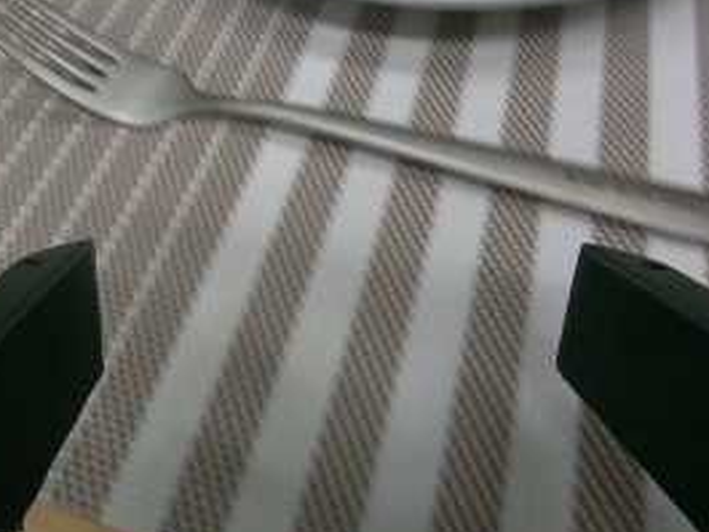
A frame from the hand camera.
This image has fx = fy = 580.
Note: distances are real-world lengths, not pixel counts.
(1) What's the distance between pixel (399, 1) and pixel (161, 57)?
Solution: 6.8 cm
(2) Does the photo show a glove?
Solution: No
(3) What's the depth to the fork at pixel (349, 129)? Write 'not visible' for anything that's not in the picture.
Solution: 14.1 cm
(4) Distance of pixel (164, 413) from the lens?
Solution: 11.0 cm
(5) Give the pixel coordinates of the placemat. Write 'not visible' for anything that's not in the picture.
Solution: (349, 370)
